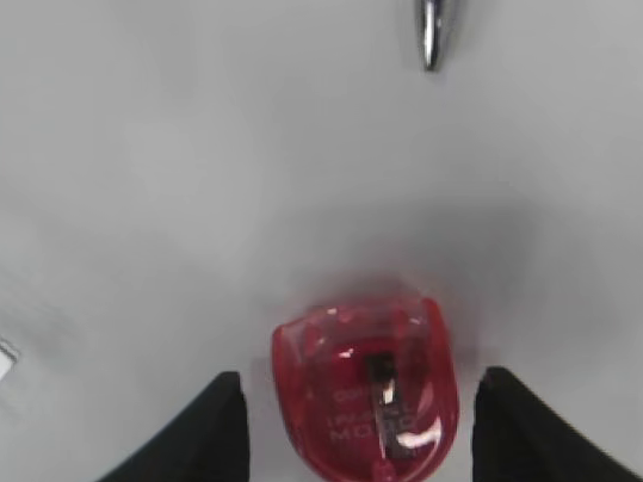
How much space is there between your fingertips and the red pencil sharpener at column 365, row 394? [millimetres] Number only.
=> 3
